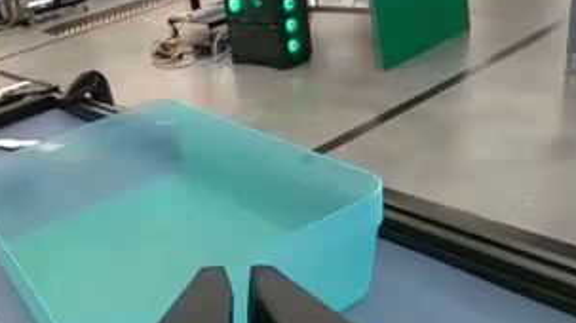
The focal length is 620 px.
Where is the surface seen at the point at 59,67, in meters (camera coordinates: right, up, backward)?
(-1.555, 0.649, -4.060)

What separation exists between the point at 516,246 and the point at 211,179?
0.23m

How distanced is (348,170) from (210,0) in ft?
14.75

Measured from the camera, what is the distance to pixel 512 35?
3556 mm

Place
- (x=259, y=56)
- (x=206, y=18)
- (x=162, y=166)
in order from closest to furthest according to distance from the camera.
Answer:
(x=162, y=166) < (x=259, y=56) < (x=206, y=18)

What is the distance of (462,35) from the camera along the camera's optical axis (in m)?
3.67

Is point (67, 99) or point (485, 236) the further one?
point (67, 99)

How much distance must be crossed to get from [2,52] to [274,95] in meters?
2.17

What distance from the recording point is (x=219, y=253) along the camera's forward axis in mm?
408

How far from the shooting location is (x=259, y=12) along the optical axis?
3.46 metres

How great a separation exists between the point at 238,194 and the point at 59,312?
6.52 inches

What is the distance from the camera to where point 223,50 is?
3.98m

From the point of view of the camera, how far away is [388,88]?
3.05 metres

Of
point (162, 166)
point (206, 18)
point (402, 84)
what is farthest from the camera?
point (206, 18)

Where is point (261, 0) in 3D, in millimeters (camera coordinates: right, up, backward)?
(-160, 865, -3426)

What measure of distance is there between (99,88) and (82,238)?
0.34 metres

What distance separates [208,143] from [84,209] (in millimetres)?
114

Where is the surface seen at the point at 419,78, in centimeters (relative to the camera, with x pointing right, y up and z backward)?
(59.5, 38.5, -310.9)

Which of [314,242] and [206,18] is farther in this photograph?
[206,18]

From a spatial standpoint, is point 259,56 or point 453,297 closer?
point 453,297

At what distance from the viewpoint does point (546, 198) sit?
2.07m

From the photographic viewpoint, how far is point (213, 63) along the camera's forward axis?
377.3 centimetres

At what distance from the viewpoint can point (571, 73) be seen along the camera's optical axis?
2978mm
